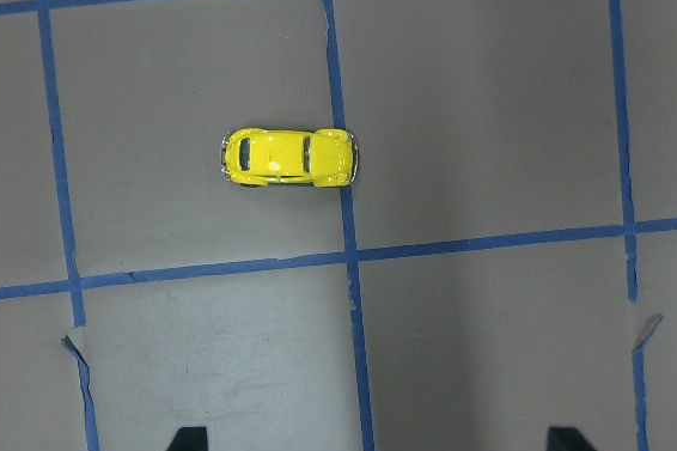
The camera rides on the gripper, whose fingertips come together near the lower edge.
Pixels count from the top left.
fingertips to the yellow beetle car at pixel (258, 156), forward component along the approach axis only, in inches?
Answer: 11.9 inches
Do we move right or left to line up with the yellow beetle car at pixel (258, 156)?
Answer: left
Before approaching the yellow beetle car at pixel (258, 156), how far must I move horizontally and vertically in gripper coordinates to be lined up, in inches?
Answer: left by 2.8 inches, up by 3.8 inches
